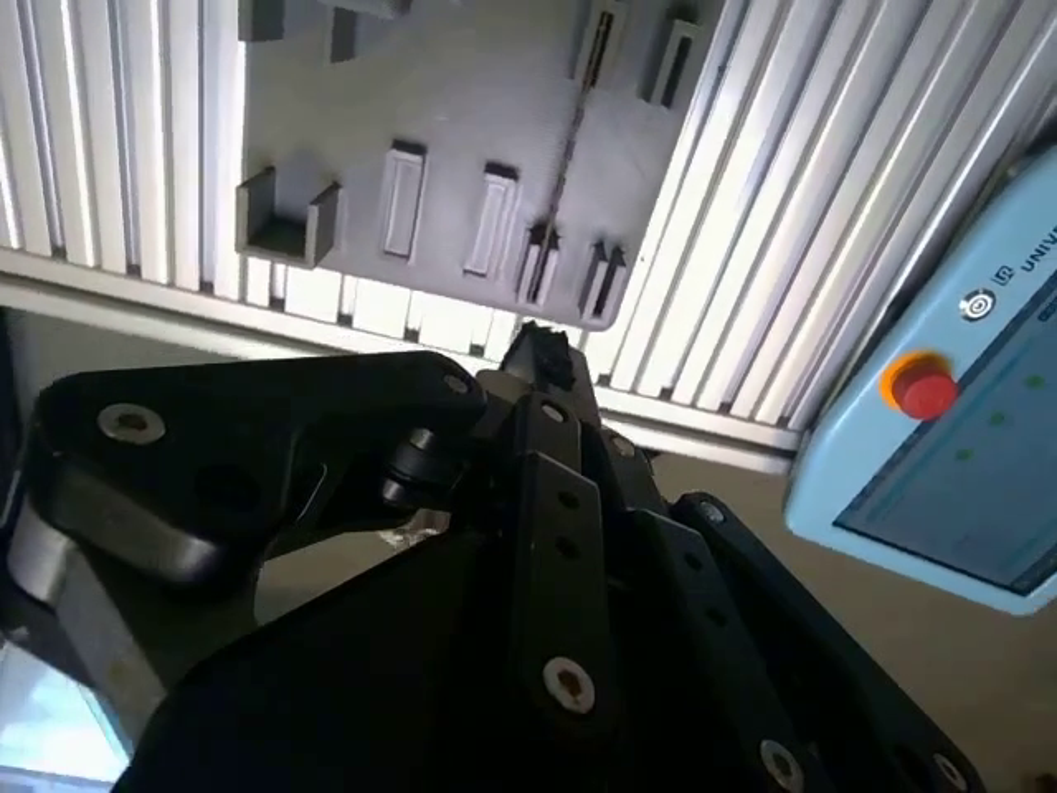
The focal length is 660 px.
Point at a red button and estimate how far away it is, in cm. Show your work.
Position in the image: (922, 389)
Edges: (908, 369), (942, 413)
Size in pixels = sqrt((942 - 908)^2 + (413 - 369)^2) = 56 px
True size: about 3.0 cm
Distance from the camera = focal length * true size / size in pixels = 660 * 3.0 / 56 = 35.4 cm
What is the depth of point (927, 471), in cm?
39.5
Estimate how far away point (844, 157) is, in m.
0.33
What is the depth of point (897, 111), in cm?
31.8
